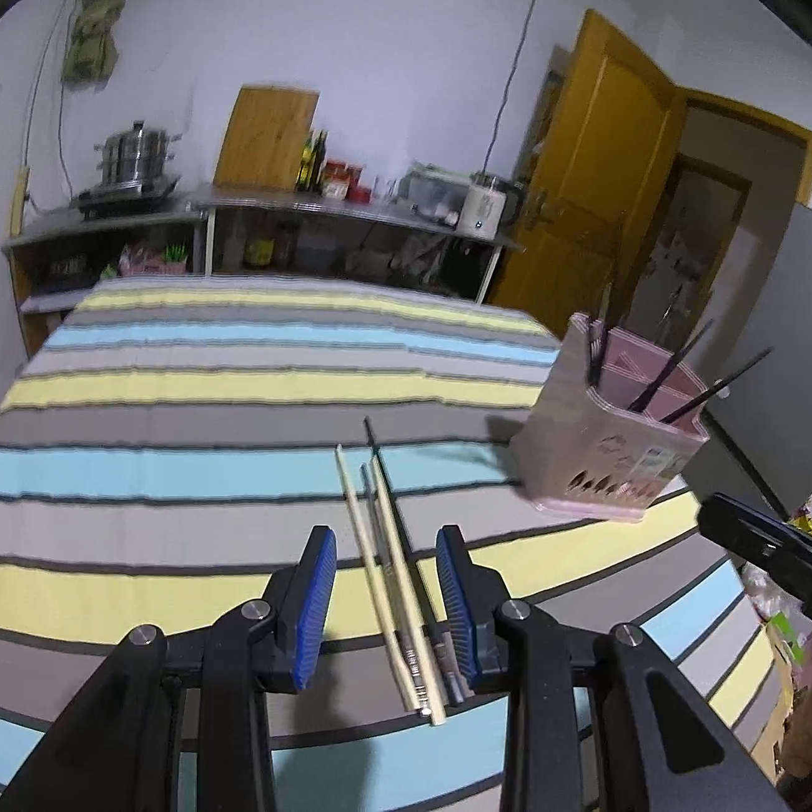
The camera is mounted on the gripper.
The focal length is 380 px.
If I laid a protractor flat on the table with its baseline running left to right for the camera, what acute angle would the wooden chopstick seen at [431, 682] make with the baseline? 76 deg.
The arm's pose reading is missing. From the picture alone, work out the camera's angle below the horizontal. 36 deg.
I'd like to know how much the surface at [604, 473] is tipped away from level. 89 deg.
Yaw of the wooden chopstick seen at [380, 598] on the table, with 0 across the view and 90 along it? 73 deg.
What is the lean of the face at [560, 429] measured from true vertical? 2 deg.
